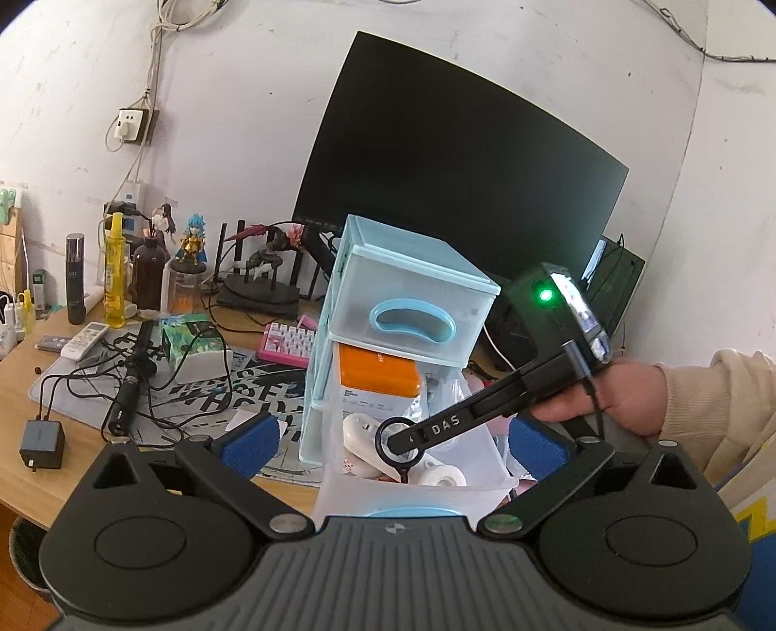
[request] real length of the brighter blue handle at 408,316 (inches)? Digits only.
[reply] 3.6
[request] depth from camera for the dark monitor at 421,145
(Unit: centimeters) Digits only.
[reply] 53.6
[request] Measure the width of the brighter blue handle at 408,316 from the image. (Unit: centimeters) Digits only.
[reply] 3.8
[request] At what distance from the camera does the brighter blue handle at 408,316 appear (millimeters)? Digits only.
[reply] 374
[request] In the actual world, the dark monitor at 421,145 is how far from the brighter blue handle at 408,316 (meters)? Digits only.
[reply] 0.332
